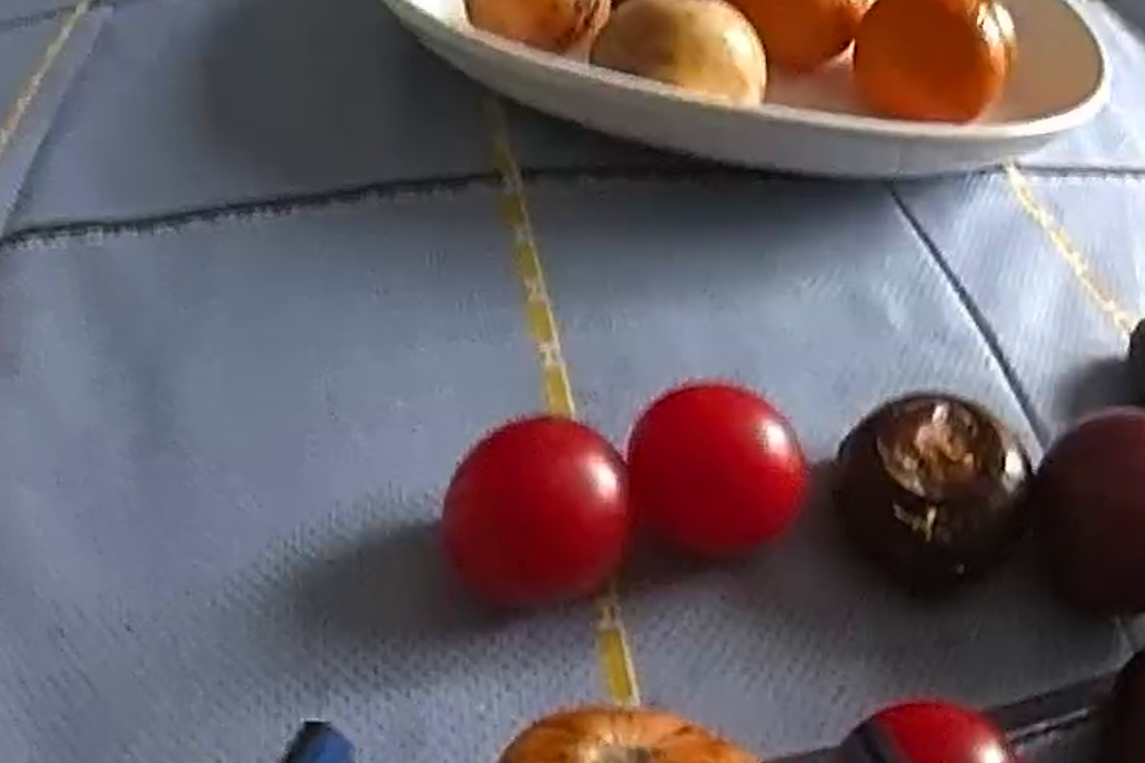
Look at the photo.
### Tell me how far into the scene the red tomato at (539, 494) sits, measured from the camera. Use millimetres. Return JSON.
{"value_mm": 150}

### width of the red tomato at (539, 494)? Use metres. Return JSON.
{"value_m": 0.030}

